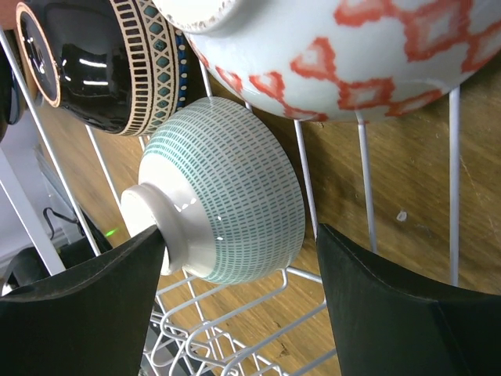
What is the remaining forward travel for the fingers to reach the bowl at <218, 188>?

0.4 inches in the pointing direction.

